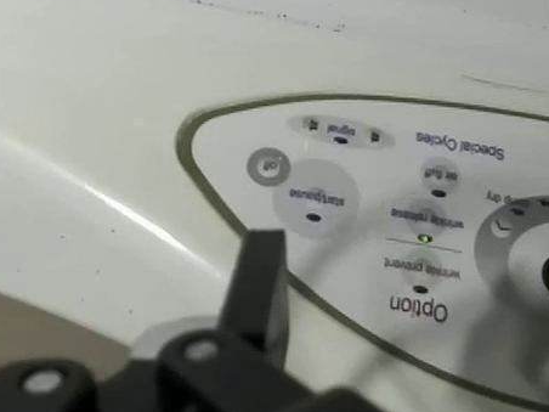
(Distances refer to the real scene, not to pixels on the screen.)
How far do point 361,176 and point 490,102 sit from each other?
78mm

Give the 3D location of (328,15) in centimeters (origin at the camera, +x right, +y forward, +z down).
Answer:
(2.6, 42.0, -9.1)

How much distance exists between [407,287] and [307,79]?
108 mm

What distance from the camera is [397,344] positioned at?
0.362m

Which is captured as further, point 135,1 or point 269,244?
point 135,1

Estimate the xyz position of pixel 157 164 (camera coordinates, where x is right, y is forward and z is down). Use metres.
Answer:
(-0.049, 0.386, -0.018)

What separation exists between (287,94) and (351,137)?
36 millimetres

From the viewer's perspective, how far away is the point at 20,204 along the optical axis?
0.403m

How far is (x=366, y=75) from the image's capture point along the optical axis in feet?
1.360

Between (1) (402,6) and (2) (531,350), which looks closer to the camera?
(2) (531,350)

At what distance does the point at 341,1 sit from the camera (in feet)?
1.361

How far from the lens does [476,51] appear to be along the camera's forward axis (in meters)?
0.423

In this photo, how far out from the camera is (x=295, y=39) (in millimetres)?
420

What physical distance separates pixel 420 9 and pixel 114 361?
23.2 cm

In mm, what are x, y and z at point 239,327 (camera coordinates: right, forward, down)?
(-5, 127, 17)

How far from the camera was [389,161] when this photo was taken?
396 millimetres

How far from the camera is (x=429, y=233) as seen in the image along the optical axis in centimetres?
38.3

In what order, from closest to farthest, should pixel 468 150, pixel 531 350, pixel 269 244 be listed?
1. pixel 269 244
2. pixel 531 350
3. pixel 468 150

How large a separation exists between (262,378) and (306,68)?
0.314 m

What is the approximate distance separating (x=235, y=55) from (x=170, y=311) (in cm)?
11.9

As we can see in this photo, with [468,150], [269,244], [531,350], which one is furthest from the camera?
[468,150]

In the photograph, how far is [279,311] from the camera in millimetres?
141

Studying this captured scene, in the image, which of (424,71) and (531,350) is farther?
(424,71)
